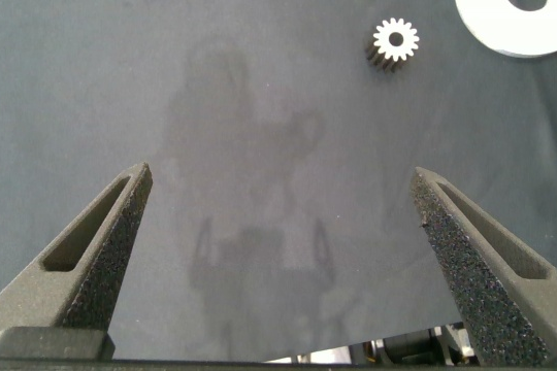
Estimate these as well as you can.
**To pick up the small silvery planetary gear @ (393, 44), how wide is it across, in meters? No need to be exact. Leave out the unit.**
0.04

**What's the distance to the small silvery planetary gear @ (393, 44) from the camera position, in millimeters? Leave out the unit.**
323

